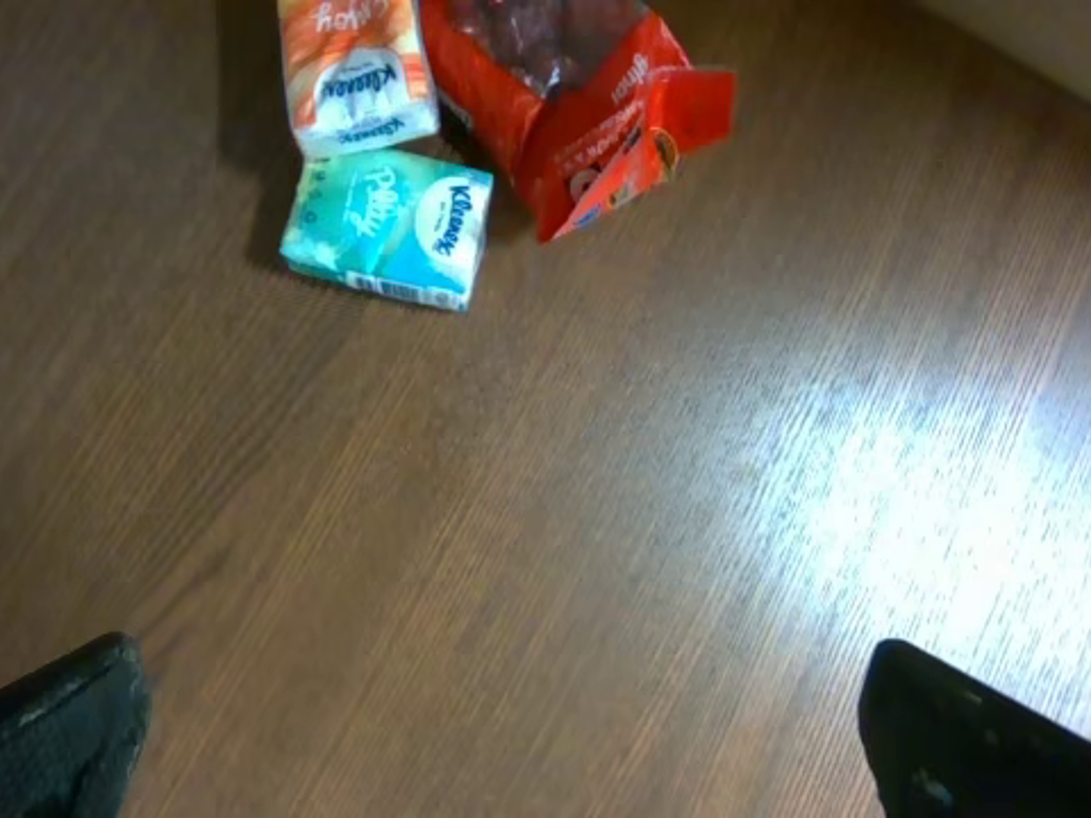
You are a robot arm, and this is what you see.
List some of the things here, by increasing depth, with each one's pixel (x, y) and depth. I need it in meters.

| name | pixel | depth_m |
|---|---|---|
| orange tissue pack | [355, 71] | 0.270 |
| red snack bag | [587, 107] | 0.279 |
| teal tissue pack | [392, 223] | 0.286 |

